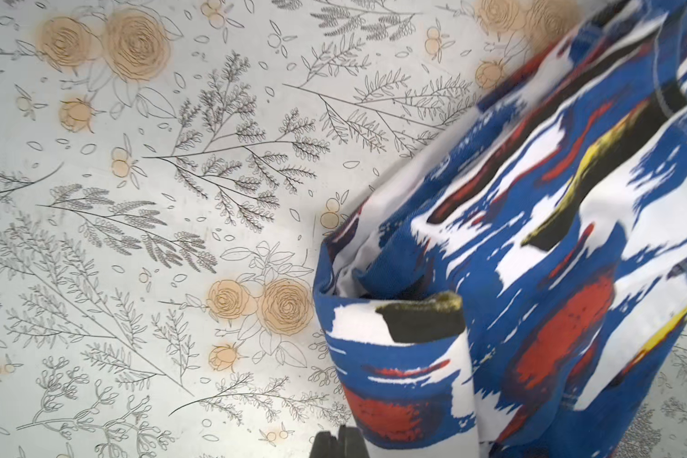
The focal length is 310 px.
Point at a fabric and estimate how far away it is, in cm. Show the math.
Location: (516, 274)
Edges: (454, 145), (652, 379)
Apparent size = sqrt((652 - 454)^2 + (379 - 145)^2) = 307 px
Physical size ≈ 23.4 cm
Distance from the camera = focal length * physical size / apparent size = 310 * 23.4 / 307 = 23.6 cm
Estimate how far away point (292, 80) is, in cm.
20.4
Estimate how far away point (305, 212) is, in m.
0.215
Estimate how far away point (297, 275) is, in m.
0.220
